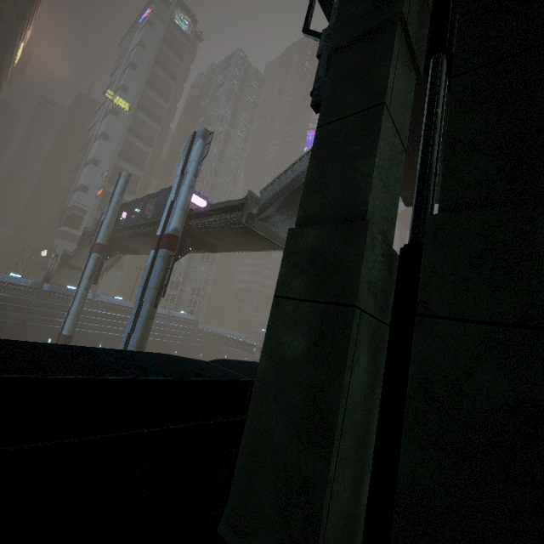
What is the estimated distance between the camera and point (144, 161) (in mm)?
59375

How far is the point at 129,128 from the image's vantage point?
2231 inches

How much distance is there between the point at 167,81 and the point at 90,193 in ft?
104

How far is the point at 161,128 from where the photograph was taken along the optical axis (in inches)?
2539

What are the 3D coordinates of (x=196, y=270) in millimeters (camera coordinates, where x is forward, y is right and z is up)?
(66625, -18426, 312)

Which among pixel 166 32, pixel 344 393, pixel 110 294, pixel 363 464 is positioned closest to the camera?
pixel 344 393

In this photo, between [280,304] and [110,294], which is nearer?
[280,304]

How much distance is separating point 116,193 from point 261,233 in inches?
809

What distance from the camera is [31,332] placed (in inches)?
1316

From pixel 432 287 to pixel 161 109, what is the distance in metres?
75.4

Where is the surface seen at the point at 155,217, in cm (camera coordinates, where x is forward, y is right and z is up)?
(2264, -966, 456)

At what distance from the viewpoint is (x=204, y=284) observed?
7031 centimetres

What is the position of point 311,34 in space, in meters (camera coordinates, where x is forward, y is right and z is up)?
(3.86, 0.56, 3.37)

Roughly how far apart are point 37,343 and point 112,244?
29729mm

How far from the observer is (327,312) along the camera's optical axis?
2004mm

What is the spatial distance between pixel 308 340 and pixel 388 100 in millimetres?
2154

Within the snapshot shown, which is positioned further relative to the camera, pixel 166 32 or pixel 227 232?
pixel 166 32

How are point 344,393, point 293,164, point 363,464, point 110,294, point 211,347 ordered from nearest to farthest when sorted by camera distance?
point 344,393 < point 363,464 < point 293,164 < point 211,347 < point 110,294

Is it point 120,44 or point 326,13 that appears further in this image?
point 120,44

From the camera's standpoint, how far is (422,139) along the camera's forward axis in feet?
8.28

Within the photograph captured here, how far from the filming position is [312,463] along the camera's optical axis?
5.74 feet

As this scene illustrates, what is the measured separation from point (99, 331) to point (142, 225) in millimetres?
23619

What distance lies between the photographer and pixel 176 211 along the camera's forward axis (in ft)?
58.5
